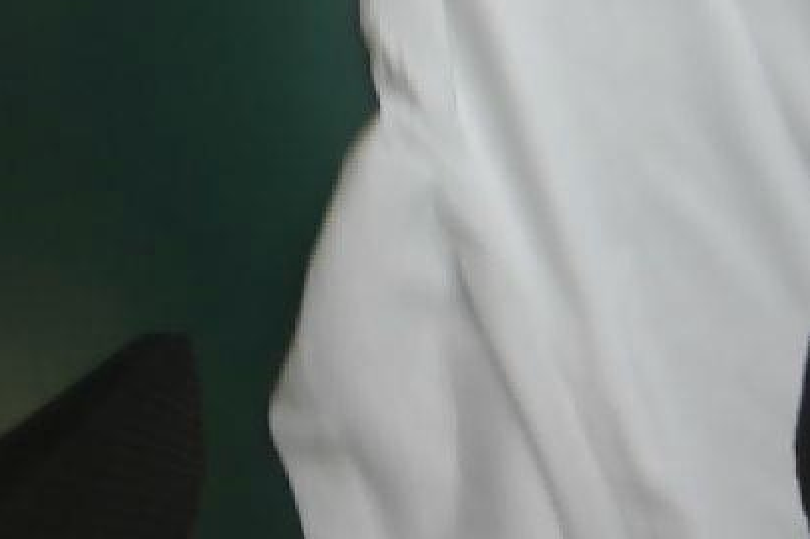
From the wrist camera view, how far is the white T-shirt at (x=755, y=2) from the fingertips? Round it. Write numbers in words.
Twenty-five centimetres.
